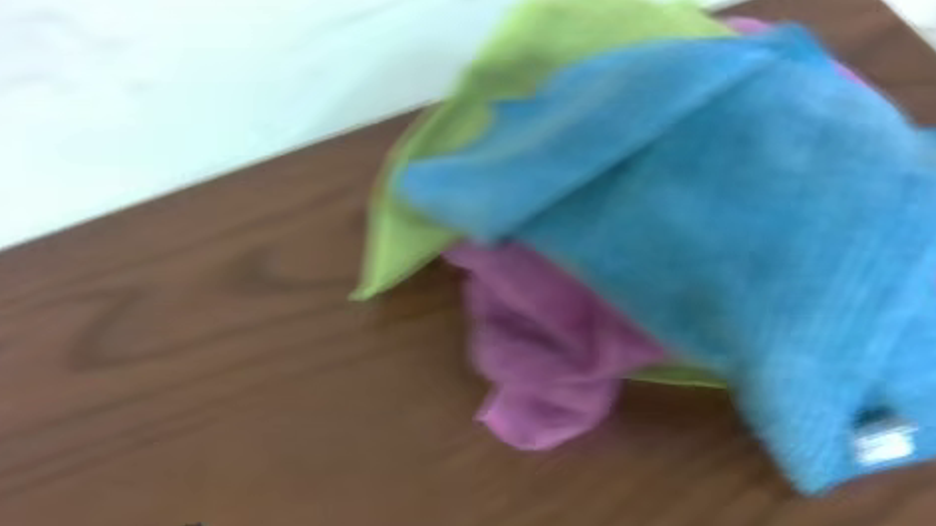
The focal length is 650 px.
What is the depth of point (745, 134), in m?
0.267
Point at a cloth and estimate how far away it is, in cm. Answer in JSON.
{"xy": [745, 202], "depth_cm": 26.2}
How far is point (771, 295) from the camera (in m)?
0.258
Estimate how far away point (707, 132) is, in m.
0.270
